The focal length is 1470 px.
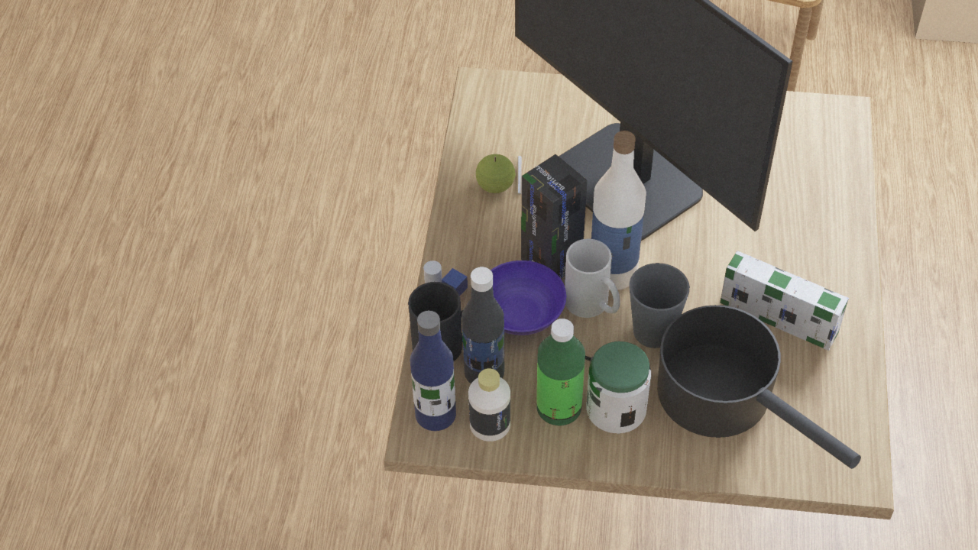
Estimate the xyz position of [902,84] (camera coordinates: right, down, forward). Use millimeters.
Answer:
(1069, -492, 3807)

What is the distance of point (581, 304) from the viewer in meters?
2.23

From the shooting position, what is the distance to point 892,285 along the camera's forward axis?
134.00 inches

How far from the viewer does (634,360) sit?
2061 millimetres

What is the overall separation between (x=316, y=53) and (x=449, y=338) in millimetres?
1922

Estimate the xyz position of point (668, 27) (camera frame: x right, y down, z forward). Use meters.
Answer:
(0.254, -0.352, 2.089)

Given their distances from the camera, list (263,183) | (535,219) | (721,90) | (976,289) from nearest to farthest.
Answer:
(721,90) → (535,219) → (976,289) → (263,183)

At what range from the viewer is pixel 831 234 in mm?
2351

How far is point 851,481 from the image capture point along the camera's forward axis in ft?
6.80

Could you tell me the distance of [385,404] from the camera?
322.0 cm

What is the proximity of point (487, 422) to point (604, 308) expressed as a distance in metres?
0.28

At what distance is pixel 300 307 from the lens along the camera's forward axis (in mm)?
3387

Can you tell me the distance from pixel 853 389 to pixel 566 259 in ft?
1.52

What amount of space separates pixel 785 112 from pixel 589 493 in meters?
0.97

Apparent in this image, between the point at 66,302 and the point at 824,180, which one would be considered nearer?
the point at 824,180

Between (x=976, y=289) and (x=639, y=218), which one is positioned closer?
(x=639, y=218)

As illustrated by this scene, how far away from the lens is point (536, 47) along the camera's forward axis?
2416mm
